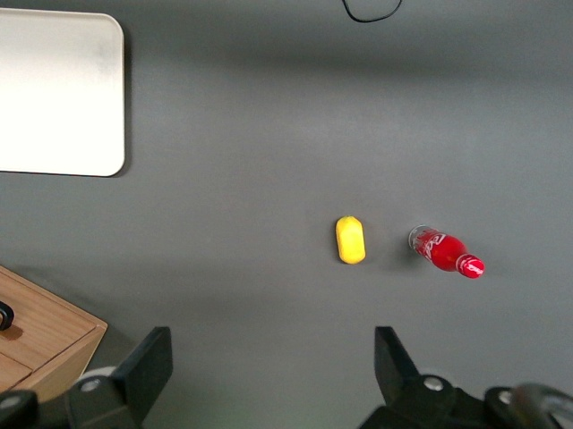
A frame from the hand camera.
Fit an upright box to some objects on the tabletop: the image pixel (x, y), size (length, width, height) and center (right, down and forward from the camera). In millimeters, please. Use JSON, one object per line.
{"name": "red soda bottle", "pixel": [446, 252], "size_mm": [44, 43, 183], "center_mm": [224, 50, 516]}
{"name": "yellow block", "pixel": [349, 231], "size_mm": [76, 43, 46], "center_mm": [106, 42, 587]}

